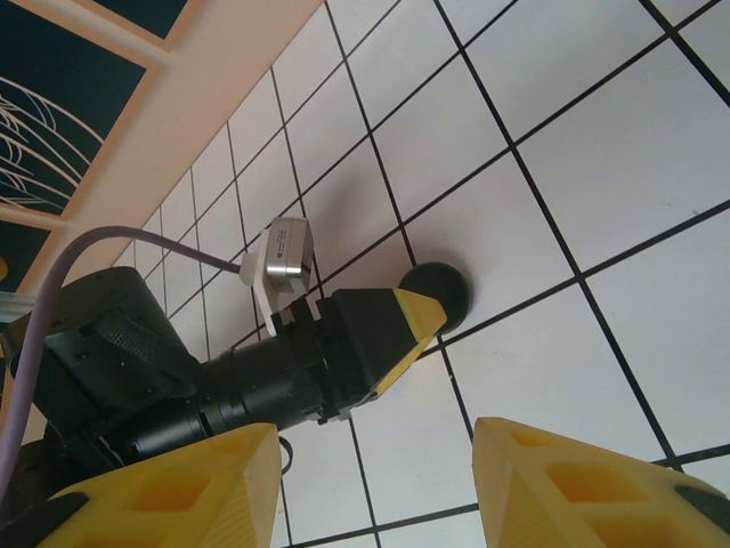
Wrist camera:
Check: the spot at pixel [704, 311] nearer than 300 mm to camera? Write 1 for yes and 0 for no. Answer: 1
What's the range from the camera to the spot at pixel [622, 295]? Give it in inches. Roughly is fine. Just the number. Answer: 9
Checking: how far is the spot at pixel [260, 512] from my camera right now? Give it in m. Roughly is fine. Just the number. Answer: 0.08
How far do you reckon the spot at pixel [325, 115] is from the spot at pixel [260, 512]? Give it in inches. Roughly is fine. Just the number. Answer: 16
